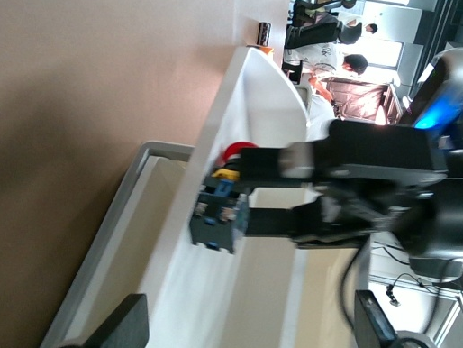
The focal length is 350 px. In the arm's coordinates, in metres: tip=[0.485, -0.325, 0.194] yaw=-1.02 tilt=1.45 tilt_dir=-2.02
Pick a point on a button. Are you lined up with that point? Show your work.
Button: at (222, 216)
Spot straight below the gripper: left of the image
Offset right in the image ~ 0.049 m
Offset up in the image ~ -0.040 m
Image right, in the arm's axes = (cos(yaw), sin(yaw)) = (cos(-1.02), sin(-1.02)) = (0.523, -0.852)
Image up, in the arm's axes = (-sin(yaw), cos(yaw)) = (0.852, 0.523)
Move = offset right * image right + offset up * image up = 0.049 * (0.523, -0.852) + (-0.040) * (0.852, 0.523) = (-0.008, -0.063) m
New position = tip + move = (0.485, -0.325) + (-0.008, -0.063) = (0.477, -0.388) m
Distance to move = sqrt((-0.008)**2 + (-0.063)**2) = 0.064 m
Lined up (within 0.02 m)? 0.064 >= 0.02, so no
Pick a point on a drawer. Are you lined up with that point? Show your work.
Drawer: at (178, 281)
Spot straight below the gripper: left of the image
Offset right in the image ~ 0.008 m
Offset up in the image ~ -0.060 m
Image right, in the arm's axes = (cos(yaw), sin(yaw)) = (cos(-1.02), sin(-1.02)) = (0.523, -0.852)
Image up, in the arm's axes = (-sin(yaw), cos(yaw)) = (0.852, 0.523)
Move = offset right * image right + offset up * image up = 0.008 * (0.523, -0.852) + (-0.060) * (0.852, 0.523) = (-0.047, -0.038) m
New position = tip + move = (0.485, -0.325) + (-0.047, -0.038) = (0.438, -0.363) m
Distance to move = sqrt((-0.047)**2 + (-0.038)**2) = 0.060 m
Lined up (within 0.02 m)? 0.060 >= 0.02, so no
